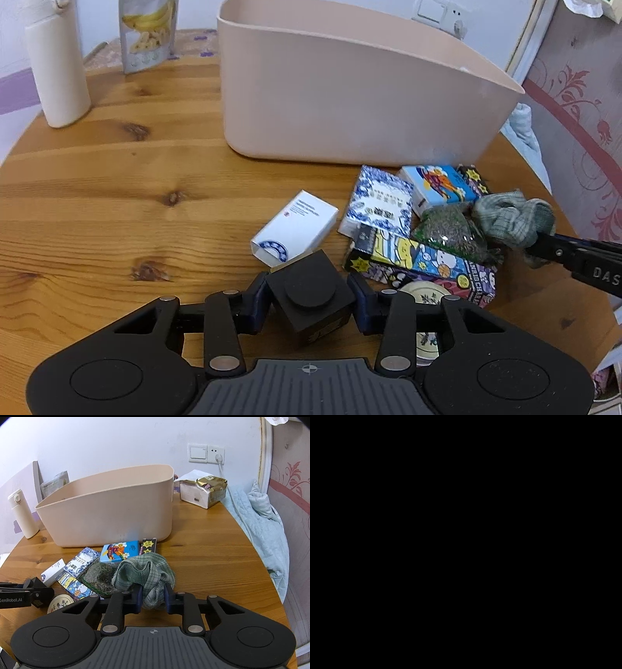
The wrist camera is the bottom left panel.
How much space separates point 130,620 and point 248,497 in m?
0.58

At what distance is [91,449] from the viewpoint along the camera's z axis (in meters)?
0.50

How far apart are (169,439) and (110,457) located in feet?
0.91

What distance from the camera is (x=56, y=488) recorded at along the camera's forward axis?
42.2 cm

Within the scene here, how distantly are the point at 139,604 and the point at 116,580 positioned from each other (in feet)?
0.17

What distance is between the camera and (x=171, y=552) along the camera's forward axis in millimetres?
254

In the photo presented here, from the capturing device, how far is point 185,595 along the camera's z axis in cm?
9.5

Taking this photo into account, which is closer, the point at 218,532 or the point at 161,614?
the point at 161,614

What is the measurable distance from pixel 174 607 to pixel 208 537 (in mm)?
217

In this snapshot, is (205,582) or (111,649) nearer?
(111,649)

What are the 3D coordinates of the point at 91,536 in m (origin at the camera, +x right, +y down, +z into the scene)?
(-0.118, -0.033, 0.256)

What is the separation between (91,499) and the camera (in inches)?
7.76

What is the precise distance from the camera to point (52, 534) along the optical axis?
0.26 meters

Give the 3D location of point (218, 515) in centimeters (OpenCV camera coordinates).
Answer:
(16.5, -9.9, 33.9)

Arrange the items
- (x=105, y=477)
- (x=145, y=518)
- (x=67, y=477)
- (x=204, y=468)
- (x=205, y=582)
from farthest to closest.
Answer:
1. (x=204, y=468)
2. (x=67, y=477)
3. (x=105, y=477)
4. (x=145, y=518)
5. (x=205, y=582)

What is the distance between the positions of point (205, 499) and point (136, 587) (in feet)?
1.06

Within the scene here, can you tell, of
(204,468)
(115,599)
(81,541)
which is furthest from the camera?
(204,468)

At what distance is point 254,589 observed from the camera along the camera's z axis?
0.18 metres

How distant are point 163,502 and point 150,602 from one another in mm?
153

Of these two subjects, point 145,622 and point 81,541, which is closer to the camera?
point 145,622

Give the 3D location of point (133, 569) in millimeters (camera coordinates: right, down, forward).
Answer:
(-20, 16, 139)

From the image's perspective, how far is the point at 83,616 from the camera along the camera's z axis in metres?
0.06

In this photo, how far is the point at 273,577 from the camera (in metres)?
0.32
